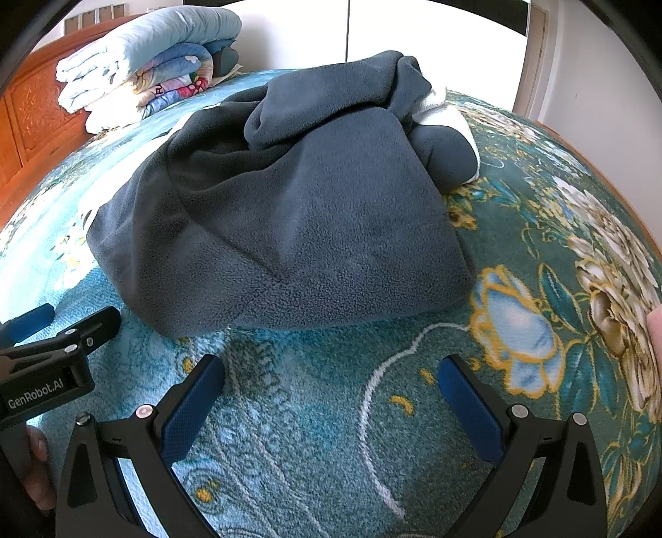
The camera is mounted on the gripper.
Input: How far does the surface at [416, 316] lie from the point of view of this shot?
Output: Approximately 126 millimeters.
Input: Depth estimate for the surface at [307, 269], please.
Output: 117 millimeters from the camera.
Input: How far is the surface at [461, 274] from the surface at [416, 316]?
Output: ~33 millimeters
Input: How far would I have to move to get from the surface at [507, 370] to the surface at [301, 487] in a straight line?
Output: About 112 millimeters apart.
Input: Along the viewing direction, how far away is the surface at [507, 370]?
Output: Looks like 102 millimeters.
